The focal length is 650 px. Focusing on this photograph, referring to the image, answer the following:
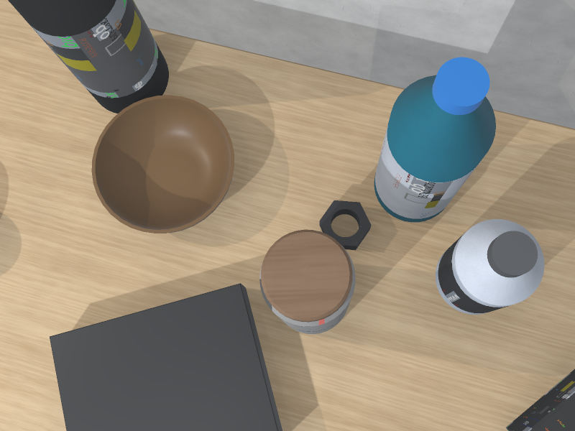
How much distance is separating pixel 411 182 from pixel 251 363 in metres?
0.192

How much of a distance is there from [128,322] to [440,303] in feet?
0.858

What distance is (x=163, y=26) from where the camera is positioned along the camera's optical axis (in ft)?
2.728

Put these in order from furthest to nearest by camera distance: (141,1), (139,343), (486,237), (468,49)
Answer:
(141,1) → (468,49) → (139,343) → (486,237)

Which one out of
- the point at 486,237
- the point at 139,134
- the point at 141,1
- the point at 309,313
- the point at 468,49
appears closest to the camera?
the point at 309,313

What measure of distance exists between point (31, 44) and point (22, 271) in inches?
8.78

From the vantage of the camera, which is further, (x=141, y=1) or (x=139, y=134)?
(x=141, y=1)

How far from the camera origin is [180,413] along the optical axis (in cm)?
50.9

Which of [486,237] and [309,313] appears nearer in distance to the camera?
[309,313]

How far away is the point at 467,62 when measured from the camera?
1.204 ft

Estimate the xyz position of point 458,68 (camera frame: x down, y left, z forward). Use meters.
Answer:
(-0.083, -0.097, 0.366)

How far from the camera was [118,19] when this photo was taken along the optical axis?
1.570 feet

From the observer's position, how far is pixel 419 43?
693 mm

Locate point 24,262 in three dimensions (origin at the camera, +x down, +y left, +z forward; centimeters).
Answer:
(4.2, 23.6, 58.2)

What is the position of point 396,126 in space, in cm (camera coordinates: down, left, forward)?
(-5.8, -7.1, 42.3)

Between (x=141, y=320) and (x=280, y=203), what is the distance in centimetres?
15.7

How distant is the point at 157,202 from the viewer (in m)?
0.582

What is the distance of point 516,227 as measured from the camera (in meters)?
0.466

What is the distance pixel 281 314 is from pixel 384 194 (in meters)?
0.159

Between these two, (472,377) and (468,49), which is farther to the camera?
(468,49)

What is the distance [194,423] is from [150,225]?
170mm

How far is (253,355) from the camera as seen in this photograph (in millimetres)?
516

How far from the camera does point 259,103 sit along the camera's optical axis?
0.602 metres
